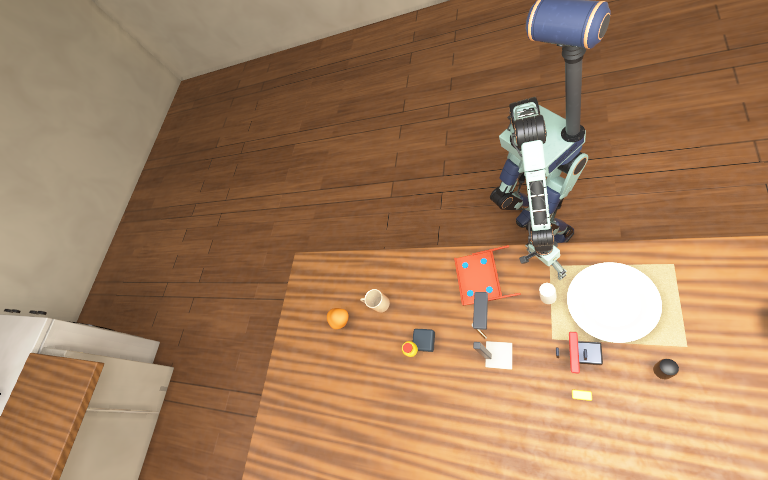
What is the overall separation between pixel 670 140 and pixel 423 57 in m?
2.096

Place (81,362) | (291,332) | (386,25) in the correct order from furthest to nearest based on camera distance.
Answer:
(386,25)
(81,362)
(291,332)

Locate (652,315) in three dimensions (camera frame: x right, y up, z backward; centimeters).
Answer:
(93.4, -26.3, -136.2)

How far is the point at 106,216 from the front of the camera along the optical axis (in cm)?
430.6

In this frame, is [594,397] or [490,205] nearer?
[594,397]

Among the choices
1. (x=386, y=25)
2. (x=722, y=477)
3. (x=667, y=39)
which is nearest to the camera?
(x=722, y=477)

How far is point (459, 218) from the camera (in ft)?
8.988

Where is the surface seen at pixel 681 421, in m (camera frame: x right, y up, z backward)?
(0.937, -0.571, -1.233)

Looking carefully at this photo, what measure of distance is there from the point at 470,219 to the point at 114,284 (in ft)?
11.956

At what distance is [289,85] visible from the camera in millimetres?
4207

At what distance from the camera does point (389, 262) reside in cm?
189.0

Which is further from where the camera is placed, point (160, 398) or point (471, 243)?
point (160, 398)

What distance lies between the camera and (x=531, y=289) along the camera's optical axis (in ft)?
5.172

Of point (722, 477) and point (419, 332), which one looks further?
point (419, 332)

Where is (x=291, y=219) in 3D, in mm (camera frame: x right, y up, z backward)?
(-799, 177, -3382)

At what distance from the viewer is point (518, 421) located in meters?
1.408

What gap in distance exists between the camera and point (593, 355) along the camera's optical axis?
137.5 centimetres

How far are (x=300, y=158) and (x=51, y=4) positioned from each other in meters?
3.015

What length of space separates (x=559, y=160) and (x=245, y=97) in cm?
387.4

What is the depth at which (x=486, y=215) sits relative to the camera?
104.99 inches

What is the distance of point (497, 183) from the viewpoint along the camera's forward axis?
2733 mm

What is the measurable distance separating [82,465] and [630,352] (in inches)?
129.43

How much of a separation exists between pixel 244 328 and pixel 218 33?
3.418 m
